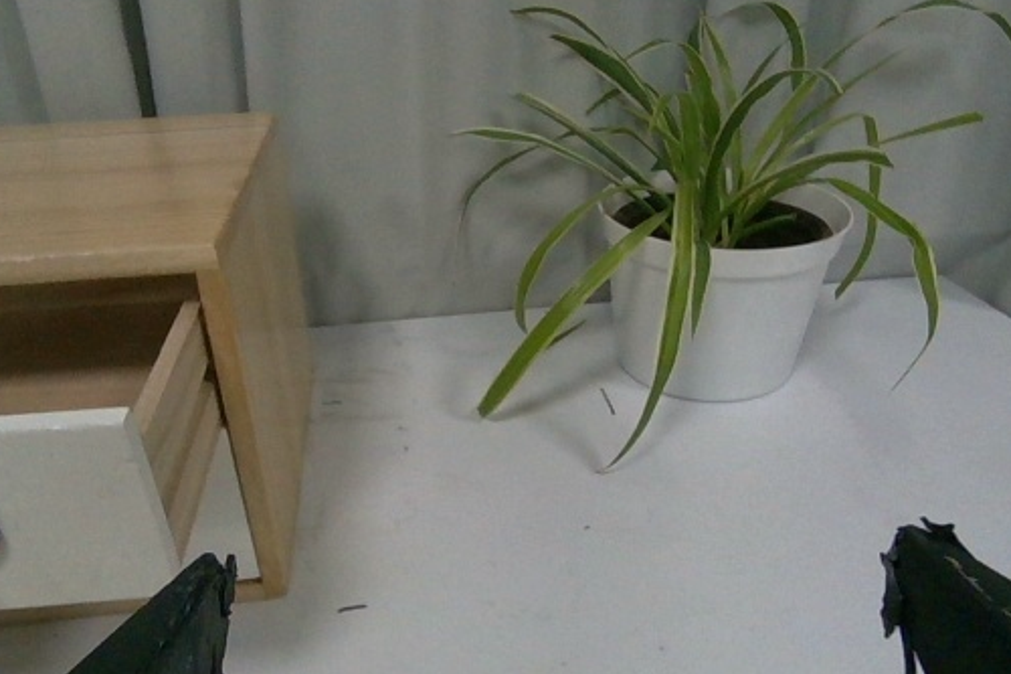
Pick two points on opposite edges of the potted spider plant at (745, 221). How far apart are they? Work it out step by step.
True span ≈ 29.4 cm
Edges: (740, 7), (750, 396)
Span in the image = sqrt((750 - 740)^2 + (396 - 7)^2) = 389 px
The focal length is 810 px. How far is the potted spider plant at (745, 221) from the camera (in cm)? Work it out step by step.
Depth = focal length * true span / span in the image = 810 * 29.4 / 389 = 61.2 cm
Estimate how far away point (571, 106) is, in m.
0.64
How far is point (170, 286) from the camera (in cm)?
37.1
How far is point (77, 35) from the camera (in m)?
0.56
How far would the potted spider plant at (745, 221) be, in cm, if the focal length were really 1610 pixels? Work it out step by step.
Depth = focal length * true span / span in the image = 1610 * 29.4 / 389 = 121.7 cm
